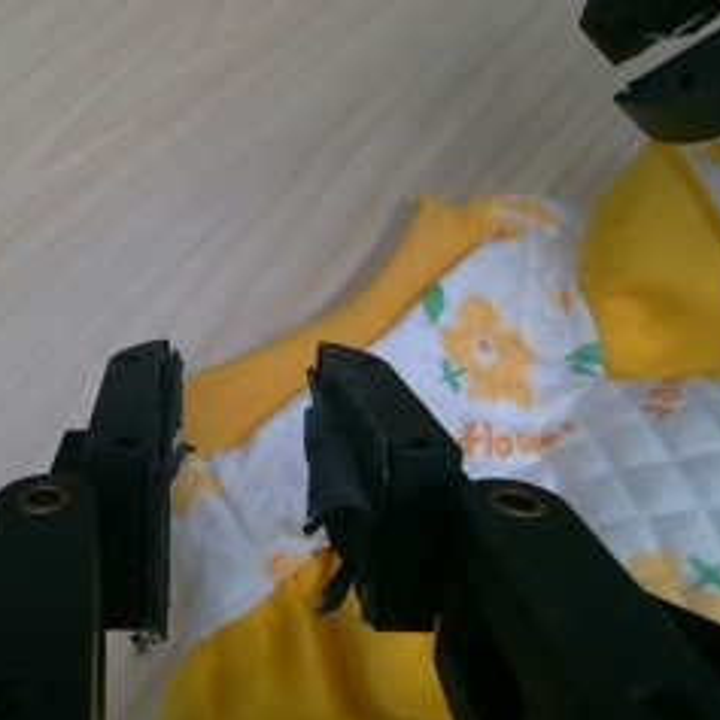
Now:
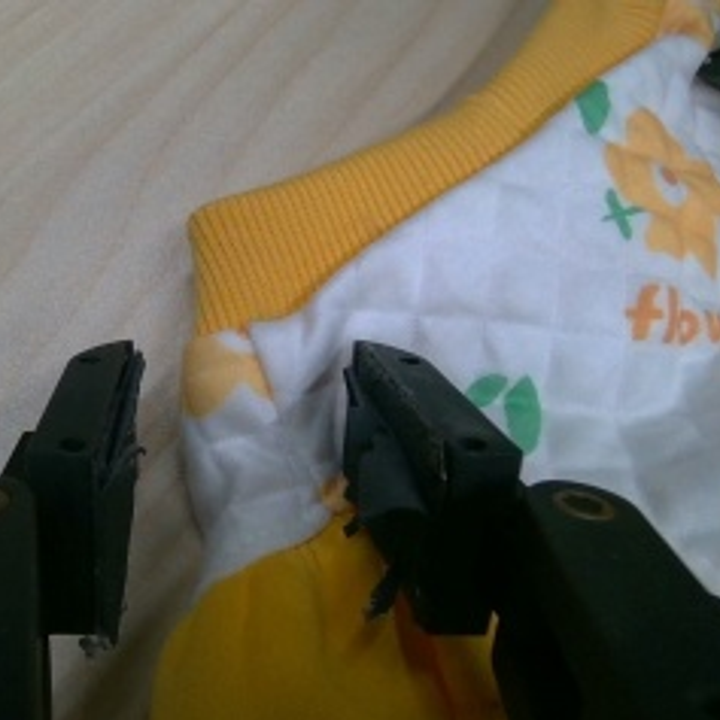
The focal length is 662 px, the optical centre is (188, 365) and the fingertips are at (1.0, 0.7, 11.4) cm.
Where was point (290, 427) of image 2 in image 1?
[239, 520]
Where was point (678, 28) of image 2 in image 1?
[494, 237]
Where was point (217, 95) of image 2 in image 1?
[201, 294]
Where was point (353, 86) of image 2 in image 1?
[298, 286]
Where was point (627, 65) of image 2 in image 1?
[455, 269]
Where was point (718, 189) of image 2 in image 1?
[522, 349]
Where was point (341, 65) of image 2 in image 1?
[289, 270]
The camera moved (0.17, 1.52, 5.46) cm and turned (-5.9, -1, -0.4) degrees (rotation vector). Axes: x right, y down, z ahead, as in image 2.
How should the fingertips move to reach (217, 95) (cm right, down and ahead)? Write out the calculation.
In image 1: (201, 294)
Lens distortion: small
Without the rotation = (201, 294) rotated by (5.9, 1, 0.4) degrees = (214, 224)
Disparity in y = 224 - 95 = 129 px
Pixels from centre = 224 - 365 = -141 px
Depth = (focal length · move down - pixels from centre · move ahead) / disparity = (662 · 1.52 - (-141) · 5.46) / 129 = (1006.24 - (-769.86)) / 129 = 1776.1 / 129 = 13.8 cm
Right of the camera = (x - centre x) · depth / focal length = (217 - 188) · 13.8 / 662 = 0.6 cm
Down from the camera = (y - centre y) · depth / focal length = (95 - 365) · 13.8 / 662 = -5.6 cm
Offset = (right, down, depth) - fingertips = (0.6, -5.6, 13.8) - (1.0, 0.7, 11.4) = (-0.4, -6.3, 2.4) cm
Between the fingers? no
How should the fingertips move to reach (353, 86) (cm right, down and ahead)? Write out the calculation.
In image 1: (298, 286)
Lens distortion: small
Without the rotation = (298, 286) rotated by (5.9, 1, 0.4) degrees = (313, 216)
Disparity in y = 216 - 86 = 130 px
Pixels from centre = 216 - 365 = -149 px
Depth = (focal length · move down - pixels from centre · move ahead) / disparity = (662 · 1.52 - (-149) · 5.46) / 130 = (1006.24 - (-813.54)) / 130 = 1819.78 / 130 = 14.0 cm
Right of the camera = (x - centre x) · depth / focal length = (353 - 188) · 14.0 / 662 = 3.5 cm
Down from the camera = (y - centre y) · depth / focal length = (86 - 365) · 14.0 / 662 = -5.9 cm
Offset = (right, down, depth) - fingertips = (3.5, -5.9, 14.0) - (1.0, 0.7, 11.4) = (2.5, -6.6, 2.6) cm
Between the fingers? no
